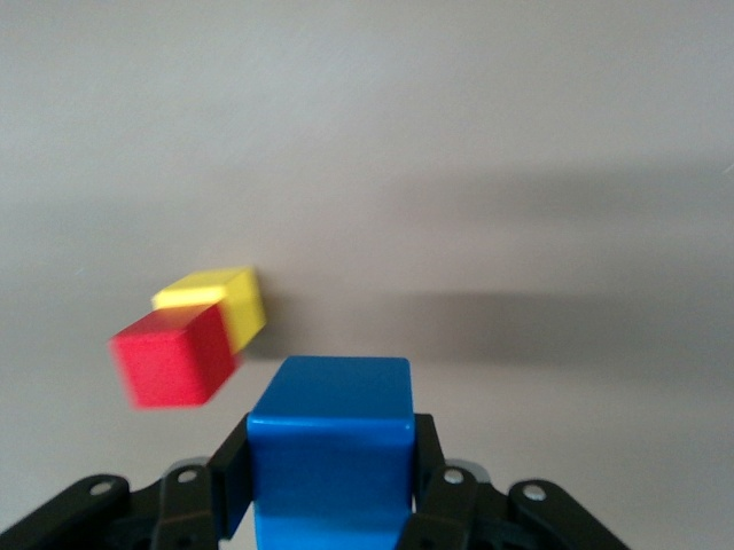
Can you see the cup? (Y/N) N
Find the yellow block. Give the pixel, then the depth in centimeters. Don't guess: give "none" if it isn't shown. (x=217, y=300), 28.3 centimeters
Locate a blue block with one point. Don't guess: give "none" if it isn't shown. (x=333, y=447)
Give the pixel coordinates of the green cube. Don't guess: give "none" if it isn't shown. none
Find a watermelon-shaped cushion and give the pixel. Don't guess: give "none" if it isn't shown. none
Range to the red block? (Unit: centimeters) Use a full sentence. Don't guess: give "none" if it isn't shown. The image puts the red block at a depth of 24.5 centimeters.
